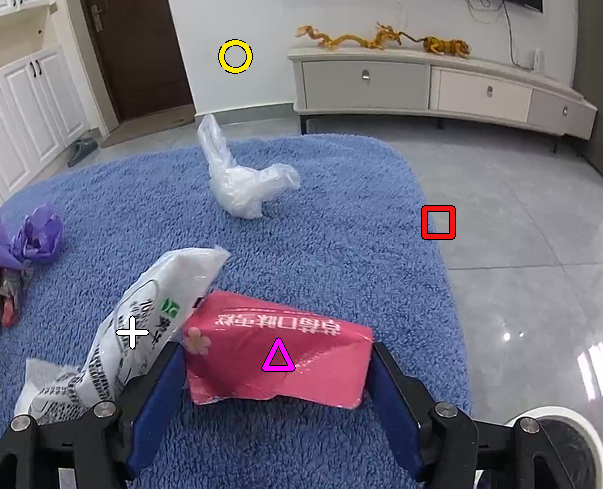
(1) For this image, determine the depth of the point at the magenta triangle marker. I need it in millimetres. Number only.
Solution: 100
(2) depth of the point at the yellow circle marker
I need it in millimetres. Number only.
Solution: 1436
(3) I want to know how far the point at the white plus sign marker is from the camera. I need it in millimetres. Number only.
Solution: 92
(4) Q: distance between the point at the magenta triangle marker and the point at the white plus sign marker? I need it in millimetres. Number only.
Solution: 51
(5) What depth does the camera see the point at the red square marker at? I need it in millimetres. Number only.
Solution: 926
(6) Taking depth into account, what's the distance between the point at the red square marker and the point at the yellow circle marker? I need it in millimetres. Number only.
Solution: 1329
